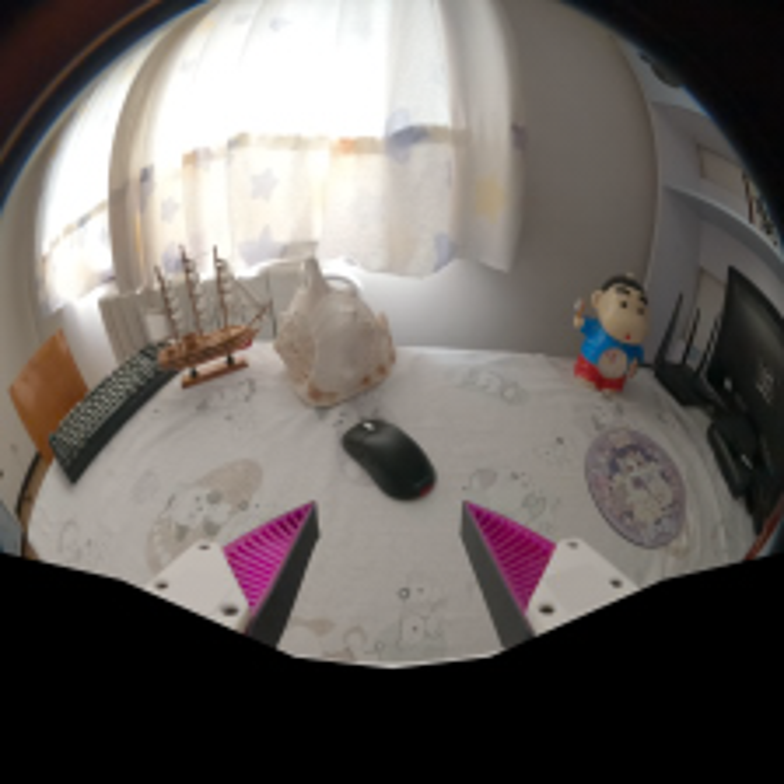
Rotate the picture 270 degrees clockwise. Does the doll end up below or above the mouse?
above
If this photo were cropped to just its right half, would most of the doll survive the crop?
yes
